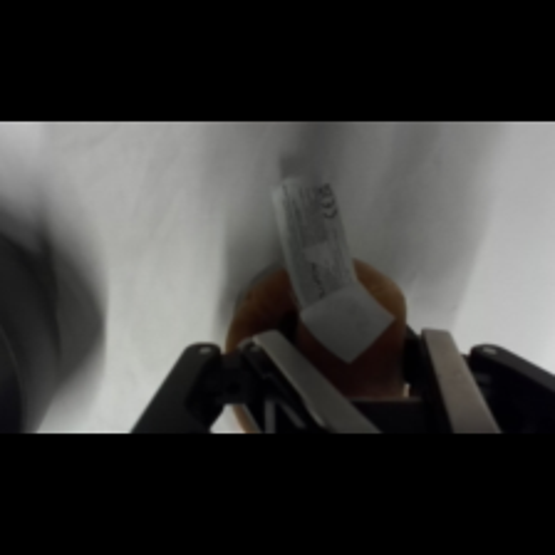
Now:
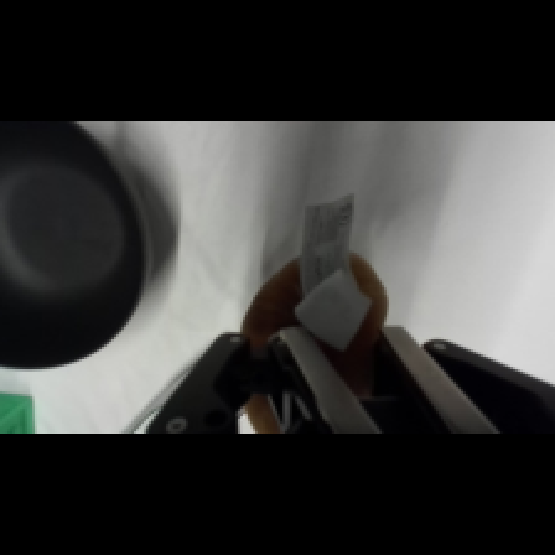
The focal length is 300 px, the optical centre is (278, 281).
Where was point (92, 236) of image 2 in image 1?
out of view
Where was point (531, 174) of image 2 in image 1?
out of view
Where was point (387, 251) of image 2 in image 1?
hidden
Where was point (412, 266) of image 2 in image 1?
hidden
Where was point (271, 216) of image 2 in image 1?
[228, 302]
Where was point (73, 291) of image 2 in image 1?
out of view
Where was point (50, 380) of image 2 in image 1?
out of view
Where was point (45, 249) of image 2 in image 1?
out of view
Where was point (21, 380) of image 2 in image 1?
out of view
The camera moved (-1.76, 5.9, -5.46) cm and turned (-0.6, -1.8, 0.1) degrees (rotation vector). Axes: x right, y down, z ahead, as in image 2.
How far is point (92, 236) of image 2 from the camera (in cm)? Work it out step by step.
Same point in image 1: out of view, so can't triangulate
Depth ≈ 22.8 cm
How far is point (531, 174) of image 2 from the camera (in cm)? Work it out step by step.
Same point in image 1: out of view, so can't triangulate
Depth ≈ 21.8 cm
